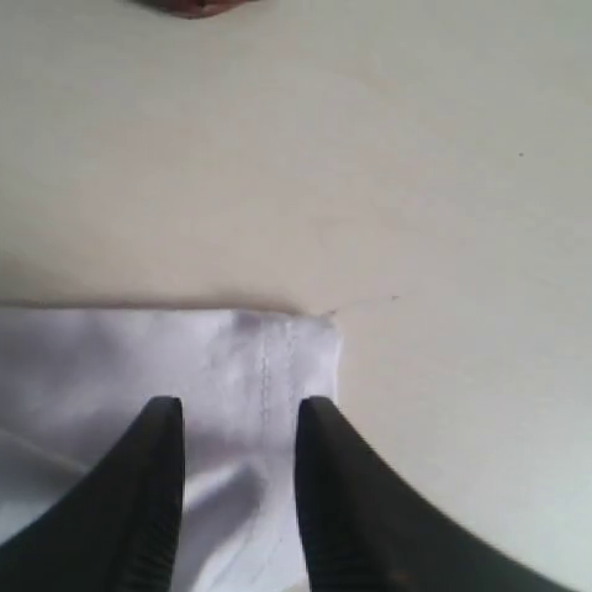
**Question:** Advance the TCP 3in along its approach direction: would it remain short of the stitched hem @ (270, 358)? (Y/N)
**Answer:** N

